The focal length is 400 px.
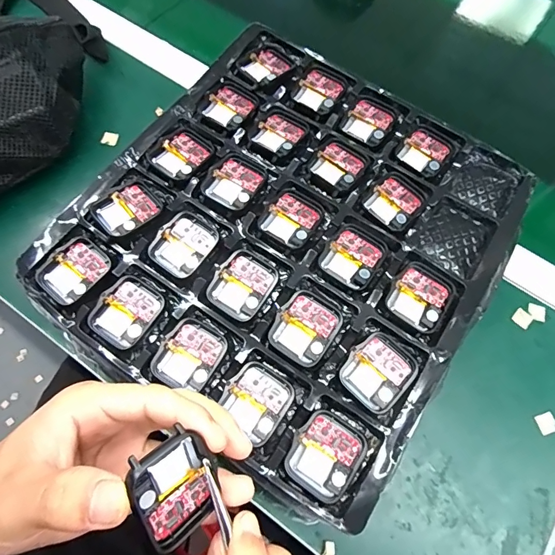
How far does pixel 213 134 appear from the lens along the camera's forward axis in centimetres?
31.0

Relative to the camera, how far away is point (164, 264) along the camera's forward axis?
276 millimetres

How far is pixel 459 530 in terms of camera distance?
0.32 metres

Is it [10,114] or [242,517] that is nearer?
[242,517]

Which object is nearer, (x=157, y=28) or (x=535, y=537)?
(x=535, y=537)

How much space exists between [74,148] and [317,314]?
1.079 ft

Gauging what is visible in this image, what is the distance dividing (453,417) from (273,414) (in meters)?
0.19

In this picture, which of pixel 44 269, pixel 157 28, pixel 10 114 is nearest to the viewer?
pixel 44 269

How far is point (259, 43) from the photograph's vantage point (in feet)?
1.14

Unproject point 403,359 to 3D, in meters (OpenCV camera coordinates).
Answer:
(0.079, 0.051, 0.252)

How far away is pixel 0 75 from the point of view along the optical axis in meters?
0.37

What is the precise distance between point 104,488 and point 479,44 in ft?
4.57

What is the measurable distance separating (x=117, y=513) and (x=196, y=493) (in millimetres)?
38

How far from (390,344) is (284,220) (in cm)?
11.0

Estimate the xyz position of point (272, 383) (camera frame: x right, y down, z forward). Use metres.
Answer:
(-0.003, 0.065, 0.249)

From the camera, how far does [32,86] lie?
1.247 ft

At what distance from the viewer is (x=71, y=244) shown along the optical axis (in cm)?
27.5

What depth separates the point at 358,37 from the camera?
1.19 metres

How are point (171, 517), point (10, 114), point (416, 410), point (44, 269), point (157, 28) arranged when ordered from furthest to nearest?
point (157, 28)
point (10, 114)
point (44, 269)
point (416, 410)
point (171, 517)

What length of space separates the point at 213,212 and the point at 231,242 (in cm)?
2.9

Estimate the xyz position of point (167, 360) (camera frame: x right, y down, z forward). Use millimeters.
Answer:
(-69, 52, 254)

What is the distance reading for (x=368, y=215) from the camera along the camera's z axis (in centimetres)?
28.9

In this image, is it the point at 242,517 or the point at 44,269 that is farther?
the point at 44,269
